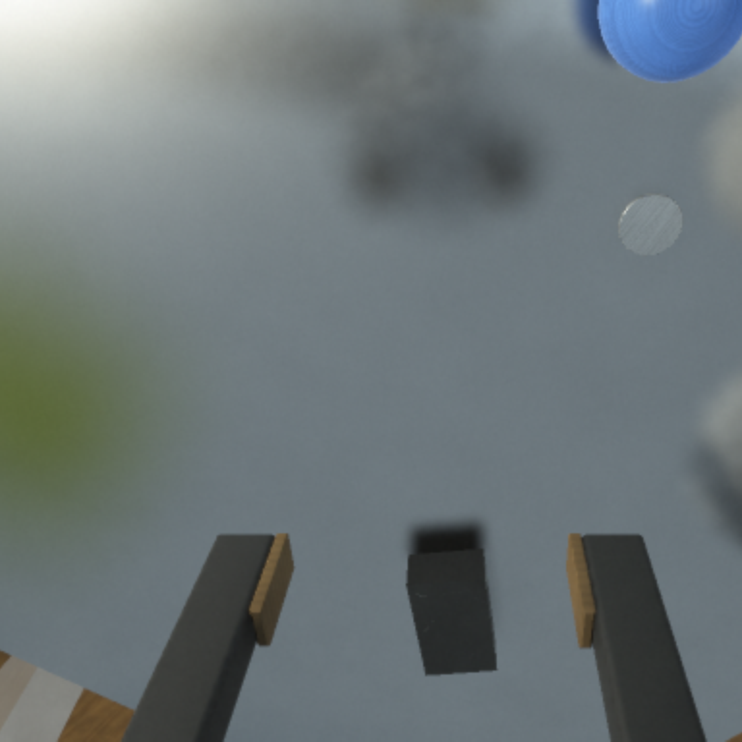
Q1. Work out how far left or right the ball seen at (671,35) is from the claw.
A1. right 2.3 inches

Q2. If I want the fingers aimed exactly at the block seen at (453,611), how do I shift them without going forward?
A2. right 0.1 inches; down 5.6 inches

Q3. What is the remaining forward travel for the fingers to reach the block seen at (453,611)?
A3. 4.4 inches

